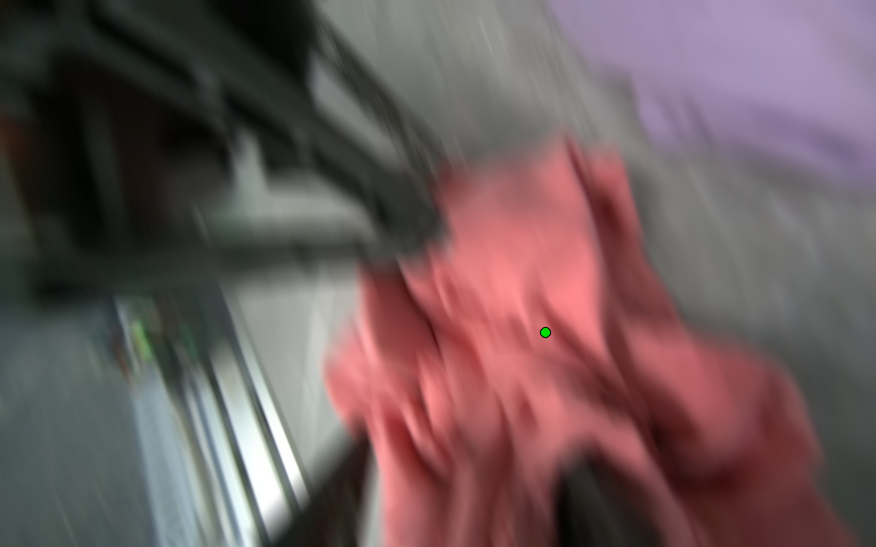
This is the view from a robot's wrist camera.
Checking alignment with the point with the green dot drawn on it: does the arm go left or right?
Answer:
right
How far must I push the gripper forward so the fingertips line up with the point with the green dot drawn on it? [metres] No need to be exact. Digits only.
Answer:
0.02
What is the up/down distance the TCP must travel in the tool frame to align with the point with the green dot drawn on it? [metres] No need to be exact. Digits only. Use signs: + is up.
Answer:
0.02
